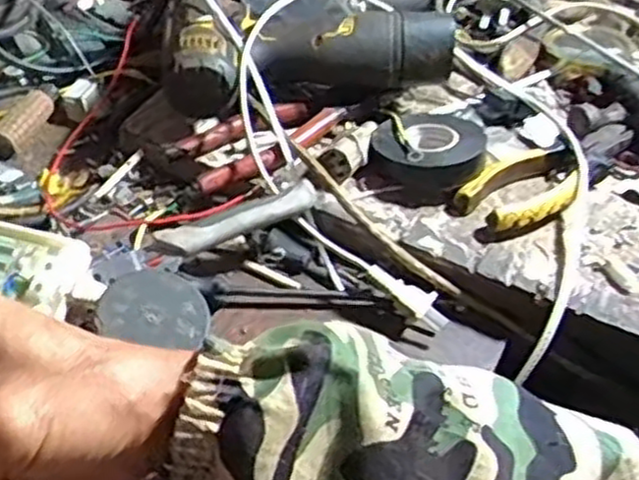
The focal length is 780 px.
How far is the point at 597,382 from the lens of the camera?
1.565 ft

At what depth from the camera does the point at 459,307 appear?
48.6cm

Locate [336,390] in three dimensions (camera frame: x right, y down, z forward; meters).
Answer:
(0.007, 0.058, 0.304)

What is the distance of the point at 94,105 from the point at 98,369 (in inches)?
12.69

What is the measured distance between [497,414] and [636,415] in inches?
6.87

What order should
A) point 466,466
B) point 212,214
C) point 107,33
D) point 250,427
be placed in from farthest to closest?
1. point 107,33
2. point 212,214
3. point 466,466
4. point 250,427

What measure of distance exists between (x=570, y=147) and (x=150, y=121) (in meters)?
0.290

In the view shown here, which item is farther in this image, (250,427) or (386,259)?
(386,259)

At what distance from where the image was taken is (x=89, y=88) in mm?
561

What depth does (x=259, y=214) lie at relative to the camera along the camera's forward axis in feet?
1.518

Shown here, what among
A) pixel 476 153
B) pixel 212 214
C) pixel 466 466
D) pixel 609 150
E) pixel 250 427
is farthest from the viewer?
pixel 609 150

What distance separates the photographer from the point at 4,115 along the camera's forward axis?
0.551 m

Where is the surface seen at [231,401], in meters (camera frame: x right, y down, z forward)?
(-0.033, 0.061, 0.292)

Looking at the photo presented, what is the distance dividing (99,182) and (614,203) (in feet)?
1.139

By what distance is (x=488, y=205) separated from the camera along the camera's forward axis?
52.4 cm

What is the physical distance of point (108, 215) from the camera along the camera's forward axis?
0.498 m

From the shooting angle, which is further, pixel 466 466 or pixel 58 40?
pixel 58 40

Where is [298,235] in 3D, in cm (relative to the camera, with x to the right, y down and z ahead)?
(-1.3, -0.3, 49.4)

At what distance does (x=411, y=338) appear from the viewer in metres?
0.470

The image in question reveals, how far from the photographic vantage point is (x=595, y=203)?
0.538 m

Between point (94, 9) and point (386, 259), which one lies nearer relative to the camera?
point (386, 259)

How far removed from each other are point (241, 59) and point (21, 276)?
20.0 centimetres

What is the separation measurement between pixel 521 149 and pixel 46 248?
1.103 feet
